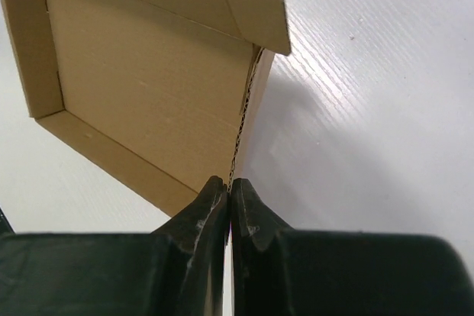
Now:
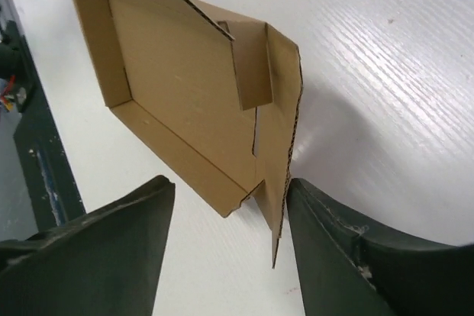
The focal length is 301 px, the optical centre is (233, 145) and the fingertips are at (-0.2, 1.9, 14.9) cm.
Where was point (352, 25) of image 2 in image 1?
[318, 36]
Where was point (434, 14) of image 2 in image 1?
[387, 39]
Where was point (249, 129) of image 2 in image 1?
[235, 138]
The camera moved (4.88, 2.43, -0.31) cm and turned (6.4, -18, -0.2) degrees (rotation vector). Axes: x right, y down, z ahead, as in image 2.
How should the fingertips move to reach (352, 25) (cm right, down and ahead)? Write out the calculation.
Match in image 1: (318, 36)
Lens distortion: small
With the camera's turn undone = (318, 36) rotated by (-6.4, 18, 0.2) degrees = (429, 60)
Parallax in x = 429 − 352 = 77 px
Pixels from centre = 429 − 233 = 196 px
Depth = (focal length × move right − pixels from centre × move ahead) ÷ parallax = (301 × 4.88 − 196 × (-0.31)) ÷ 77 = (1468.88 − (-60.76)) ÷ 77 = 1529.64 ÷ 77 = 19.9 cm
Right of the camera = (x − centre x) × depth ÷ focal length = (352 − 233) × 19.9 ÷ 301 = 7.9 cm
Down from the camera = (y − centre y) × depth ÷ focal length = (25 − 145) × 19.9 ÷ 301 = -7.9 cm
Offset = (right, down, depth) − fingertips = (7.9, -7.9, 19.9) − (-0.2, 1.9, 14.9) = (8.1, -9.8, 5.0) cm
Would closing now pinch that exact spot? no
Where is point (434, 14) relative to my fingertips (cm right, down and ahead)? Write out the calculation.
Match in image 1: (387, 39)
Lens distortion: small
With the camera's turn undone = (387, 39) rotated by (-6.4, 18, 0.2) degrees = (525, 55)
Parallax in x = 525 − 434 = 91 px
Pixels from centre = 525 − 233 = 292 px
Depth = (focal length × move right − pixels from centre × move ahead) ÷ parallax = (301 × 4.88 − 292 × (-0.31)) ÷ 91 = (1468.88 − (-90.52)) ÷ 91 = 1559.4 ÷ 91 = 17.1 cm
Right of the camera ≈ 11.6 cm
Down from the camera ≈ -7.5 cm
Offset = (right, down, depth) − fingertips = (11.6, -7.5, 17.1) − (-0.2, 1.9, 14.9) = (11.8, -9.4, 2.2) cm
Would closing now pinch that exact spot? no
